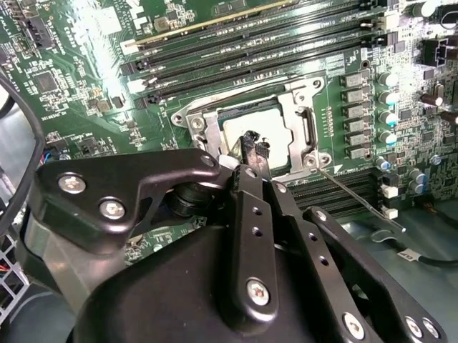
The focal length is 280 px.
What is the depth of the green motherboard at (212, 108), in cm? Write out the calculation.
Real span ≈ 28.4 cm
Endpoints: (33, 108), (452, 108)
Span in the image = 452 − 33 = 419 px
Distance = focal length × real span / span in the image = 280 × 28.4 / 419 = 19.0 cm
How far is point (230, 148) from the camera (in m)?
0.193
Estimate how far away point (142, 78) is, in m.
0.167
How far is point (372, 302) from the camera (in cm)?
9.2
